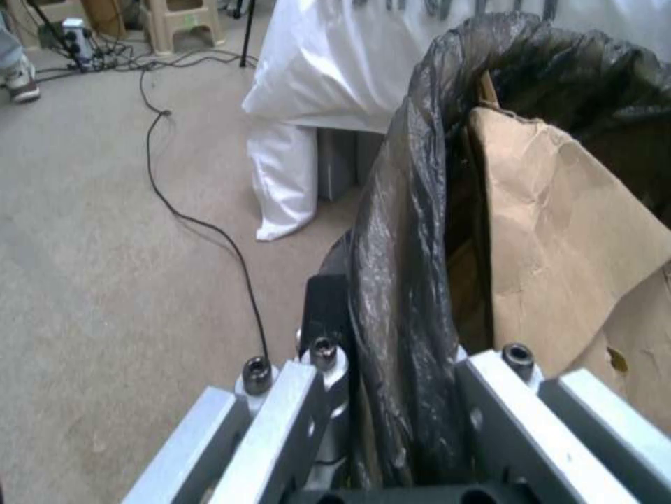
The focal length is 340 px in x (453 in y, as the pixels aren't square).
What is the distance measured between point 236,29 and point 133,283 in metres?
1.804

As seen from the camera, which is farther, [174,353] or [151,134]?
[151,134]

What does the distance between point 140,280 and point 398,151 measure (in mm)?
792

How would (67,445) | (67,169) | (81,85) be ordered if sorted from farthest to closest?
(81,85) → (67,169) → (67,445)

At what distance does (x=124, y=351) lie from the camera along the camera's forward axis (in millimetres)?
643

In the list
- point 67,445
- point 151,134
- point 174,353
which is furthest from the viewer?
point 151,134

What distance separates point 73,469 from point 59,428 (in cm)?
7.3

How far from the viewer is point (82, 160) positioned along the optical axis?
1.094 meters

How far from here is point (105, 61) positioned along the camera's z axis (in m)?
1.700

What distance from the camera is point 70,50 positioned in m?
1.609

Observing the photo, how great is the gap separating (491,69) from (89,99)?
67.87 inches

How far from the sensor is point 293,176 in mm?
840

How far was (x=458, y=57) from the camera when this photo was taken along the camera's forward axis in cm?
14.7

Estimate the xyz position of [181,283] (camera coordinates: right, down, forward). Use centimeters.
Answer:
(-34.6, 4.5, 76.3)

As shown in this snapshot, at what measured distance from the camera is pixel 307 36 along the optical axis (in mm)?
708

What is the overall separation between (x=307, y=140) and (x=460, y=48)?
0.701 metres

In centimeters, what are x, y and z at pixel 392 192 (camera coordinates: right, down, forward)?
(2.0, -1.7, 12.2)

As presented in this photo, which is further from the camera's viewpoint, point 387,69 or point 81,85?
point 81,85

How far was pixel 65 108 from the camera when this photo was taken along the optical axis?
1.352 m

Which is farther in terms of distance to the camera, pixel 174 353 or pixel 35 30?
pixel 35 30

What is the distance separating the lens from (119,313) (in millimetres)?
703

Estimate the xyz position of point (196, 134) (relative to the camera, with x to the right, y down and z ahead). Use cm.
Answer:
(-50.6, -33.2, 123.1)

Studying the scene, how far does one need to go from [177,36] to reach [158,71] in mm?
364
